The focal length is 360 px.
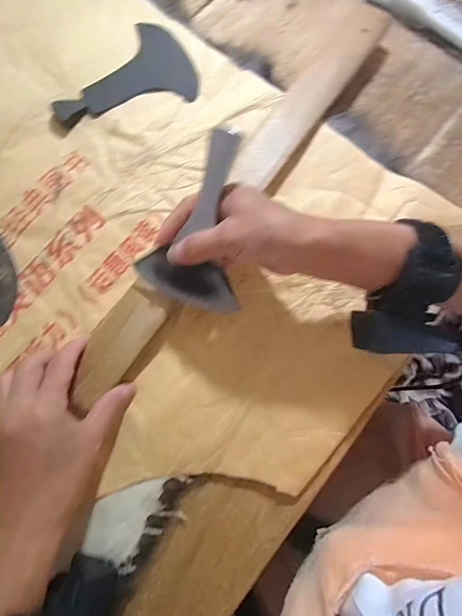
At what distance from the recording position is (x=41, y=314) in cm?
31.9

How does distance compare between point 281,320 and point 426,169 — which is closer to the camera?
point 281,320

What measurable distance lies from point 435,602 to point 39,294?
33.3 centimetres

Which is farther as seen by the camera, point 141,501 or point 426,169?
point 426,169

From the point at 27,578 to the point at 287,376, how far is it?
0.712 feet

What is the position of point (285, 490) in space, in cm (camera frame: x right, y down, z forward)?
(4.1, 14.0, 31.3)

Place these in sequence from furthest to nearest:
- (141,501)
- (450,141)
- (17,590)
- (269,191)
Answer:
(450,141)
(269,191)
(141,501)
(17,590)

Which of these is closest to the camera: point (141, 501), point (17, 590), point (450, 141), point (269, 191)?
point (17, 590)

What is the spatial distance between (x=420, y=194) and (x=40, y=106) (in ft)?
1.301

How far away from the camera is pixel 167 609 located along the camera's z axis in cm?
30.7

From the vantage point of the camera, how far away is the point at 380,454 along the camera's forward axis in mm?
406

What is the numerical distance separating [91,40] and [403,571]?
1.751ft

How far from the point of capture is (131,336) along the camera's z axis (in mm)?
310

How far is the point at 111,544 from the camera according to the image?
29.7cm

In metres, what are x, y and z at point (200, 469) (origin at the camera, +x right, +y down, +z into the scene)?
(-0.026, 0.126, 0.312)

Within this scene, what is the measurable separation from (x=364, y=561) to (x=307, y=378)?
0.122 metres

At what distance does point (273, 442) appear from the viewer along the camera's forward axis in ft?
1.042

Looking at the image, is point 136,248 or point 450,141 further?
point 450,141

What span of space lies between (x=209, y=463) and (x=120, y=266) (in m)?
0.185

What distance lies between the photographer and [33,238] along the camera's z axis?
1.089 ft

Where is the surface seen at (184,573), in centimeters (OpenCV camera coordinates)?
(-3.8, 20.0, 31.2)

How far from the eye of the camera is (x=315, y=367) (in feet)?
1.074

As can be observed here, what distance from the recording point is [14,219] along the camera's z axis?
332 millimetres
